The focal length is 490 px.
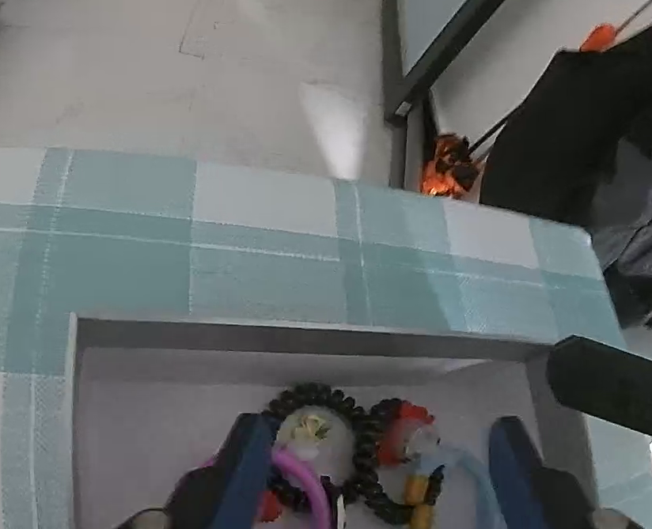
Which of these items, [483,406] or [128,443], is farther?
[483,406]

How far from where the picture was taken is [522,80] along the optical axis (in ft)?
2.389

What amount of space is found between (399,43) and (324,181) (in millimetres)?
993

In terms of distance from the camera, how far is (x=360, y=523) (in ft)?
0.566

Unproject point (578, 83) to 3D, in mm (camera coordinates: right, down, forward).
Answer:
(262, -201, 445)

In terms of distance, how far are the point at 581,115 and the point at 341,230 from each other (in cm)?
32.4

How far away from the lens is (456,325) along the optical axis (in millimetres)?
244

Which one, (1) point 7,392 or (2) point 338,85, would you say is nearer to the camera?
(1) point 7,392

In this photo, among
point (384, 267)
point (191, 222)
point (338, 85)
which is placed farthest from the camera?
point (338, 85)

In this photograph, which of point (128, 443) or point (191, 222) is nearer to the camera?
point (128, 443)

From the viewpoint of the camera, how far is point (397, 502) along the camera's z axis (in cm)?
18.1

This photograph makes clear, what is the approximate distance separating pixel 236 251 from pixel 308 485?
10.4 centimetres

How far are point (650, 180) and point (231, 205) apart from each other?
12.91 inches

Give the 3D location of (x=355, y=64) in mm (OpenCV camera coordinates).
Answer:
(61, -472, 1081)

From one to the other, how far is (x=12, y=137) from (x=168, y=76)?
31.5cm

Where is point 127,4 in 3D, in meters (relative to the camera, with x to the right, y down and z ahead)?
(-0.440, -0.570, 0.892)

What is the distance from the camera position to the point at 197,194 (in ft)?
0.711

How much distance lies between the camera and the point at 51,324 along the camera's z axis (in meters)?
0.164

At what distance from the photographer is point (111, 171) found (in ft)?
0.668

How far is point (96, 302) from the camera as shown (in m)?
0.176

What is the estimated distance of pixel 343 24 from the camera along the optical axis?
3.810 feet

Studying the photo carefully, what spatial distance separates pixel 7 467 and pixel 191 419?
74mm

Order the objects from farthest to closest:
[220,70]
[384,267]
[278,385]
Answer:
[220,70], [384,267], [278,385]
